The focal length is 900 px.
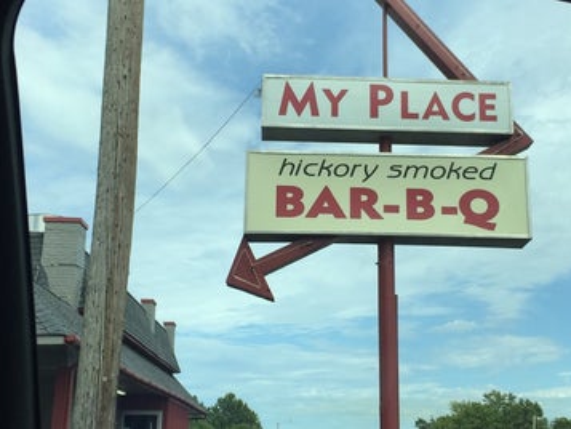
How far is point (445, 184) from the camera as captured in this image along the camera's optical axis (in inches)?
473

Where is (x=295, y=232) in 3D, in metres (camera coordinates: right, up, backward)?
(0.13, -0.24, -11.84)

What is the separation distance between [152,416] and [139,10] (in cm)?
1206

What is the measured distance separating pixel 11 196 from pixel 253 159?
10.2 meters

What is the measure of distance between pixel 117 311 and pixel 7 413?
4866 mm

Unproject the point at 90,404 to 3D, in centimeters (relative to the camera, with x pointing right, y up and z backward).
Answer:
(-138, -134, -643)

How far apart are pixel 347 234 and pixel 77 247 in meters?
4.26

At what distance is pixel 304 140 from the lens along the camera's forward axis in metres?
12.5

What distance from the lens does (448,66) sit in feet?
41.1

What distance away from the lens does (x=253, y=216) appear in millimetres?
11834

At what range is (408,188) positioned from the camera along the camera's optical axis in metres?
12.0

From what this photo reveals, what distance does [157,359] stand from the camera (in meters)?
17.5

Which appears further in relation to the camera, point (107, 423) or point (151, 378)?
point (151, 378)

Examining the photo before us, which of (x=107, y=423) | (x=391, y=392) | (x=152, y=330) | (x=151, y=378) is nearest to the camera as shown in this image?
(x=107, y=423)

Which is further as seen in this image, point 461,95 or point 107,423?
point 461,95

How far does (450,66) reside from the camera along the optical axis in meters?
12.5

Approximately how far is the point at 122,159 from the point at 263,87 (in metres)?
5.56

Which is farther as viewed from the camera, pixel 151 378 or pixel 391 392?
pixel 151 378

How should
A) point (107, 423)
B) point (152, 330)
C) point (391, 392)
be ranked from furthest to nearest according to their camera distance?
point (152, 330)
point (391, 392)
point (107, 423)

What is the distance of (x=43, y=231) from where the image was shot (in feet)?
42.5

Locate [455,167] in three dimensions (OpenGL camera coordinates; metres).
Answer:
(2.30, 0.64, -12.09)

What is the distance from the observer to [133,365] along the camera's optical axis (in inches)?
564

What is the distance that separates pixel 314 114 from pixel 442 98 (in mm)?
1768
